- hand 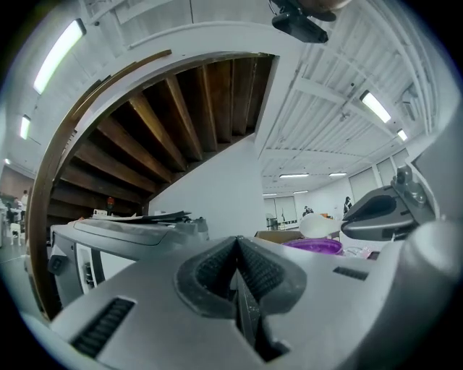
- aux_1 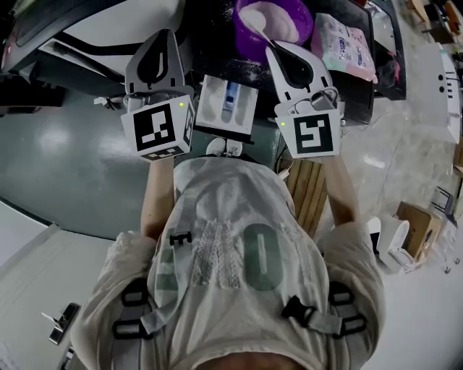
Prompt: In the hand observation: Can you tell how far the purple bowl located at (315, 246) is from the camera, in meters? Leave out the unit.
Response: 0.25

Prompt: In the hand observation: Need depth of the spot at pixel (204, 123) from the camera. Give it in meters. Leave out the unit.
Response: 1.11

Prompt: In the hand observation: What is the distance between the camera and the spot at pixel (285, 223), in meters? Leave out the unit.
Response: 4.92

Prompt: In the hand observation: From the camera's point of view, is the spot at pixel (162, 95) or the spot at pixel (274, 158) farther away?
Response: spot at pixel (274, 158)

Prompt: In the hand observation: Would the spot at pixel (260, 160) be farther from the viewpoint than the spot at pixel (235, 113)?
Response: yes

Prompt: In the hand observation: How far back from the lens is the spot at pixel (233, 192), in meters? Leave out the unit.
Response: 1.60

